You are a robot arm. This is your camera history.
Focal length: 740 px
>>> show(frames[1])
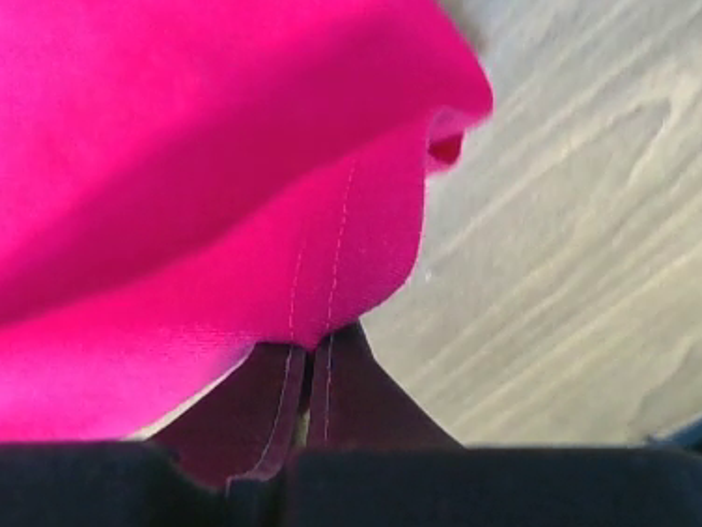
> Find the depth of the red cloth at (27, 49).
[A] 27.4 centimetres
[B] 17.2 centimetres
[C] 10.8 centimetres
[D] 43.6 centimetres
[B]
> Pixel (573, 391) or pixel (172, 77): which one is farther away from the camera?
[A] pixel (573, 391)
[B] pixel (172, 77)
[A]
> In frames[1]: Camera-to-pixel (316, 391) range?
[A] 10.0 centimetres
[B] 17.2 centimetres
[A]
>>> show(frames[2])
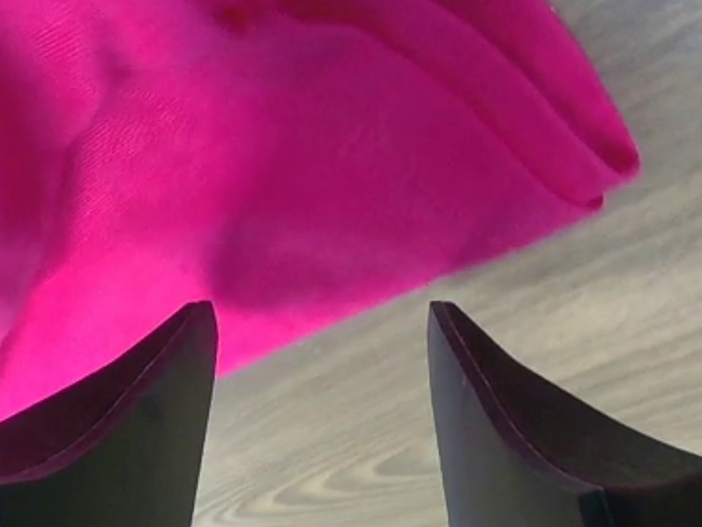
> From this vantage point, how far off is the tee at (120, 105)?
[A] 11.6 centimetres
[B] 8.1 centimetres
[A]
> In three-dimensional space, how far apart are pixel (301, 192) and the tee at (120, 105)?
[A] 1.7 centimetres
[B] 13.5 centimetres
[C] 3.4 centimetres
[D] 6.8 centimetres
[C]
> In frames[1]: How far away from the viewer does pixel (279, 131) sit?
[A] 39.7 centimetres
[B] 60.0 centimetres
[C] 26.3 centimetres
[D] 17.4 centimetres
[D]
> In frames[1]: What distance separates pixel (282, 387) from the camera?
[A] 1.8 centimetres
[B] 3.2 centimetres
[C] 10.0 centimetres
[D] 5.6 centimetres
[C]
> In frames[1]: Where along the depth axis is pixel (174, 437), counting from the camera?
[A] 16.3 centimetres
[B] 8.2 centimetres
[B]
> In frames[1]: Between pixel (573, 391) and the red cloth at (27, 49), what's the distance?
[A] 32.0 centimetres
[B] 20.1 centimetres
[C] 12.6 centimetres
[B]
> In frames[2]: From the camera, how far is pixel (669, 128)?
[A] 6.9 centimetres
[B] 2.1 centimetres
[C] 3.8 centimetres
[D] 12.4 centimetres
[D]
